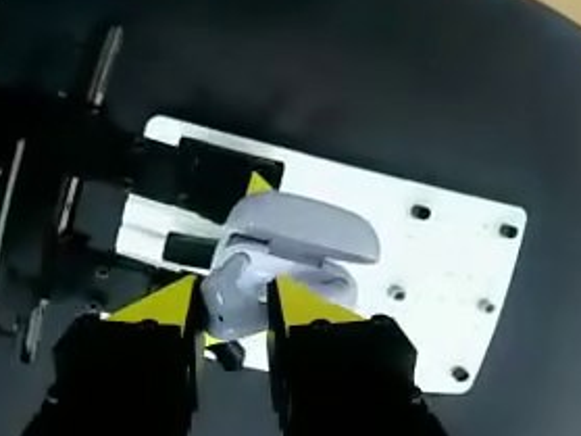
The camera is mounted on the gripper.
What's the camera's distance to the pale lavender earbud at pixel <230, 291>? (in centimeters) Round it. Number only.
12
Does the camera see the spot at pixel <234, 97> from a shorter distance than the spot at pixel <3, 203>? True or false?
False
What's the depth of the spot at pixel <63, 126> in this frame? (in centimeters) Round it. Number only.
13
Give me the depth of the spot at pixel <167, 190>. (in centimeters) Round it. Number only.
15
